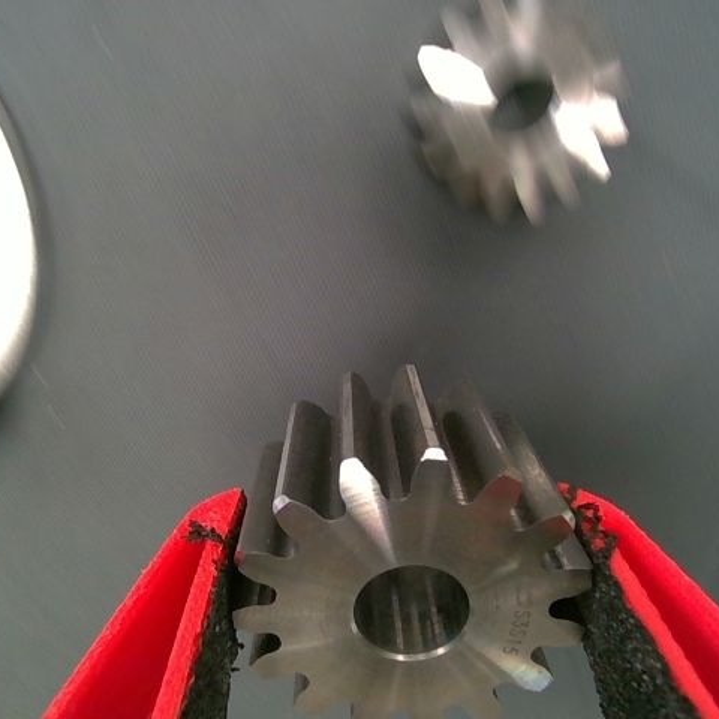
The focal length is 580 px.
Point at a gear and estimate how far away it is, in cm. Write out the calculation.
Pixel: (409, 550)
Edges: (240, 542), (577, 542)
Size in the image = 577 - 240 = 337 px
Actual size ≈ 4.6 cm
Depth = focal length * actual size / size in the image = 580 * 4.6 / 337 = 7.9 cm
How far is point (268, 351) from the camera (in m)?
0.154
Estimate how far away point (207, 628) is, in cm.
6.8
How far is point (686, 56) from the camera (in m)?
0.128
